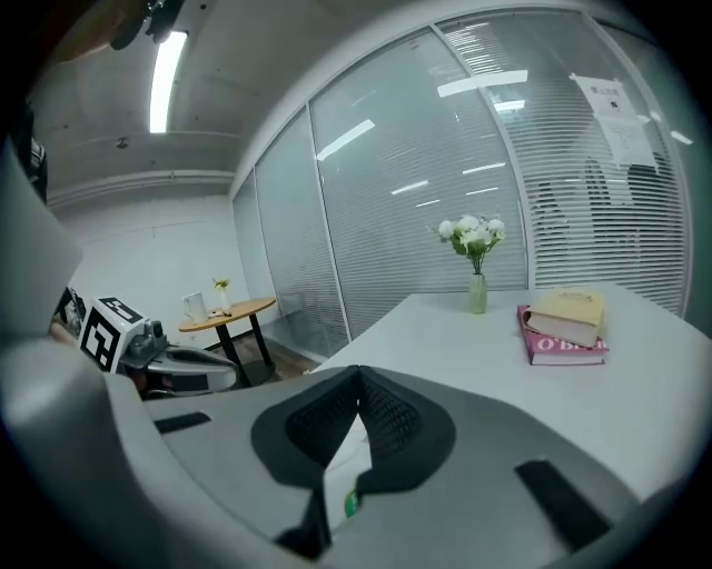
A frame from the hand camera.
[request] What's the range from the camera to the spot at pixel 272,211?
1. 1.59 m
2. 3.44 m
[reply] 1
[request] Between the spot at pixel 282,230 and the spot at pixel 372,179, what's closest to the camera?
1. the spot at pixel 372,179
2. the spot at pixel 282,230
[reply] 1
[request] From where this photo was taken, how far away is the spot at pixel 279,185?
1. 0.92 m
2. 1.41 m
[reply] 2
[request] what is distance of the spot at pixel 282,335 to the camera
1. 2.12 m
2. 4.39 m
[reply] 1
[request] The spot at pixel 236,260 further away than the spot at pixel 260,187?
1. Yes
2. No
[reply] 1
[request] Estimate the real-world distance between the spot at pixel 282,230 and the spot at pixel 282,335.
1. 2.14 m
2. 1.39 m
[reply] 2
